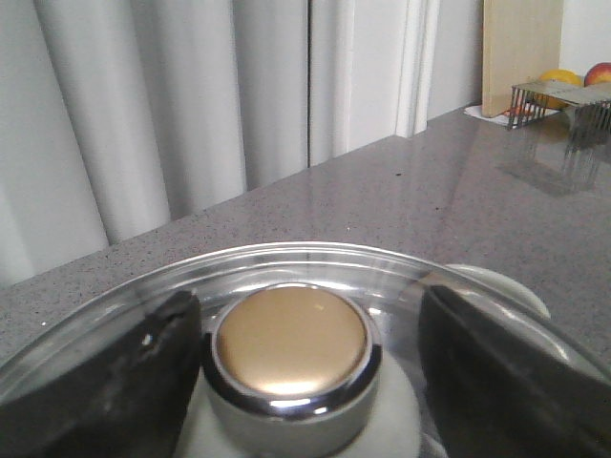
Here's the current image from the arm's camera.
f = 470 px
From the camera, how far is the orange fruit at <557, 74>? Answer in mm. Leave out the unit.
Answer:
922
